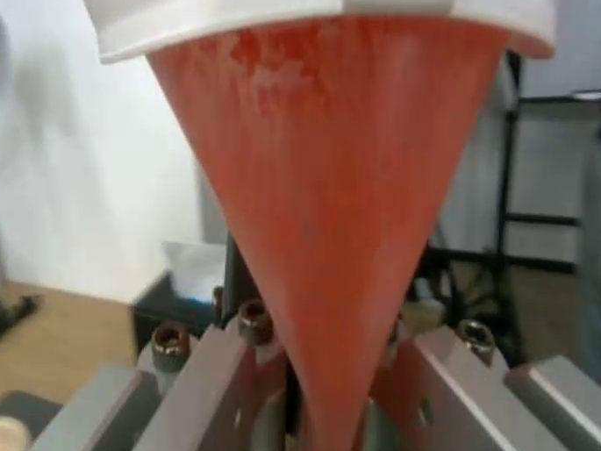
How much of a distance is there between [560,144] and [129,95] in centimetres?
249.8

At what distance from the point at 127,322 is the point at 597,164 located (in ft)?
3.123

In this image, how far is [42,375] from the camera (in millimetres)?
661

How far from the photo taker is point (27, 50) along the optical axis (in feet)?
2.405

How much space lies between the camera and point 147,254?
0.770 meters

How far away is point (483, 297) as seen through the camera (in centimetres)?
222.3

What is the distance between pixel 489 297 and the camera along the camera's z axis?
222.6 centimetres

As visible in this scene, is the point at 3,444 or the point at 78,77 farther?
the point at 78,77

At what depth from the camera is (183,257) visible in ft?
2.008

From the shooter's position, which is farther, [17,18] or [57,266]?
[57,266]

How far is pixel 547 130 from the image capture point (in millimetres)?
2481

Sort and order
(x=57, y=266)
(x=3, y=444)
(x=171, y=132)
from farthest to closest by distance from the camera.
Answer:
1. (x=57, y=266)
2. (x=171, y=132)
3. (x=3, y=444)

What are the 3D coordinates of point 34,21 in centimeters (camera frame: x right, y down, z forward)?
(-48.5, -28.1, 71.2)

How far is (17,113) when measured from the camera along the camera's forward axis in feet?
2.537

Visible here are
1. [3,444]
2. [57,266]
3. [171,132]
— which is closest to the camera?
[3,444]

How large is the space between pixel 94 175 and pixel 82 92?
0.117 meters

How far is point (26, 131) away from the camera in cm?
77.8

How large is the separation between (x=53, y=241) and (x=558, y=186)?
2.627 meters

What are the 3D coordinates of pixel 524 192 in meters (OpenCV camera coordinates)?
(1.310, -0.146, 2.595)

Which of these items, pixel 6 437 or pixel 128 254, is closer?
pixel 6 437

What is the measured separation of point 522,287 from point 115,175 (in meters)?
2.377

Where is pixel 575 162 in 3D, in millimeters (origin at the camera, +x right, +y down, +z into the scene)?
(1537, -265, 2491)

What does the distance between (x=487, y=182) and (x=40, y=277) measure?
2.561 m
